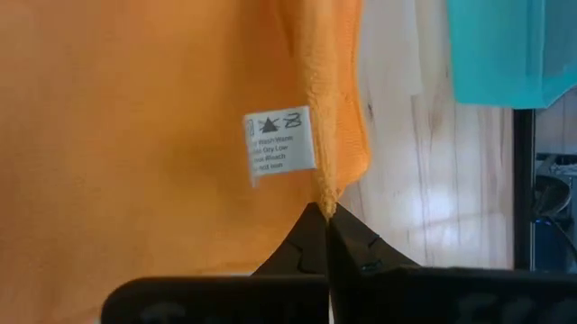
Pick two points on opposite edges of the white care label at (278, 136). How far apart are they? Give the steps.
Actual size ~ 2.2 cm
Opposite edges: (275, 110), (284, 172)
Size in pixels = sqrt((284 - 275)**2 + (172 - 110)**2) = 63 px
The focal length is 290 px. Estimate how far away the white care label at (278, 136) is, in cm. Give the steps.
Distance from the camera = focal length * actual size / size in pixels = 290 * 2.2 / 63 = 10.1 cm
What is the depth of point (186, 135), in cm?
12.4
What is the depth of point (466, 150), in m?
0.31
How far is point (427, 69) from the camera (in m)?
0.25
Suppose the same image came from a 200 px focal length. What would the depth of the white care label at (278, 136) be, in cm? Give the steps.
Distance from the camera = focal length * actual size / size in pixels = 200 * 2.2 / 63 = 7.0 cm
